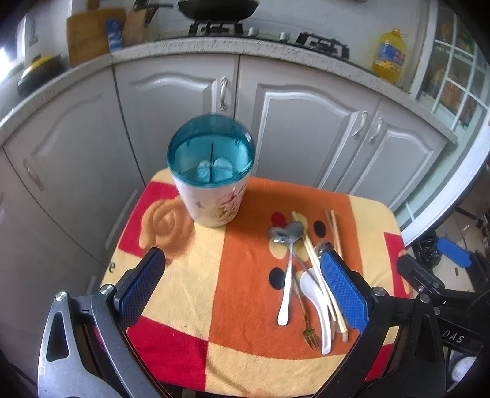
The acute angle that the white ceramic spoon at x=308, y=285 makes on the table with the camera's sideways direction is 76°.
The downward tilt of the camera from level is 50°.
